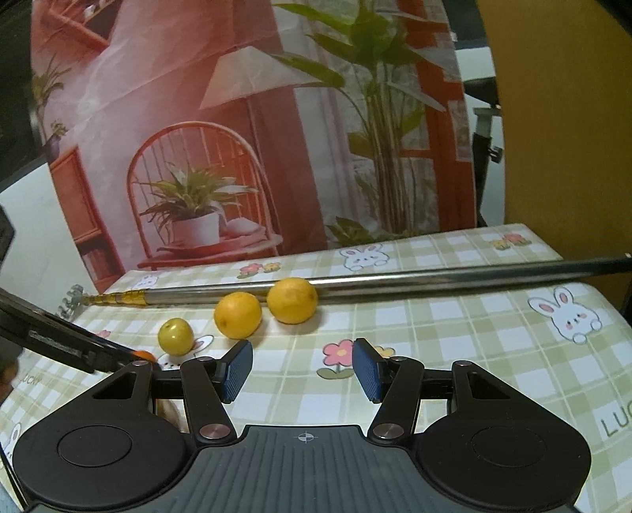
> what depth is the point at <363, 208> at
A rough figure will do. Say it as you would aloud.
six hundred ninety-one millimetres
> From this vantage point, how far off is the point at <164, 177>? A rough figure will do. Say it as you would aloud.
six hundred ninety millimetres
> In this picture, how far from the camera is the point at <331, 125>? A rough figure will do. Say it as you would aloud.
five hundred ninety-eight millimetres
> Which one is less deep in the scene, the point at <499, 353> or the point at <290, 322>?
the point at <499, 353>
